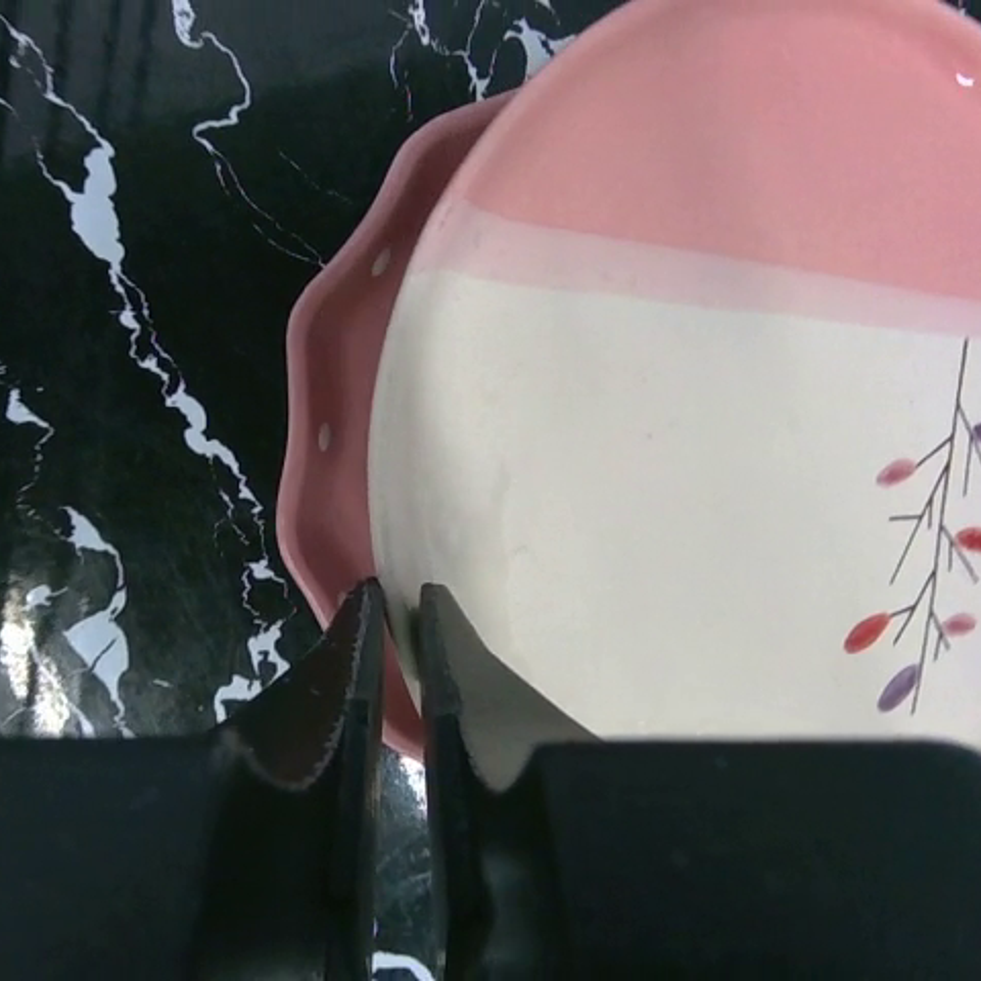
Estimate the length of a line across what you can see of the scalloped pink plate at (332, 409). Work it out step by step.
Actual span ≈ 10.9 cm
Edge pixels: (296, 576), (421, 130)
Span in pixels = √((421 − 296)² + (576 − 130)²) = 463 px
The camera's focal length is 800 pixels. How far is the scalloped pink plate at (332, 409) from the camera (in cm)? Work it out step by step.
Depth = focal length × actual span ÷ span in pixels = 800 × 10.9 ÷ 463 = 18.8 cm
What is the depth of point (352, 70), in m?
0.201
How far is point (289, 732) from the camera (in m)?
0.080
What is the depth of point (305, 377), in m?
0.187
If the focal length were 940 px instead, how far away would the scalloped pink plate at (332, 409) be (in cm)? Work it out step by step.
Depth = focal length × actual span ÷ span in pixels = 940 × 10.9 ÷ 463 = 22.1 cm
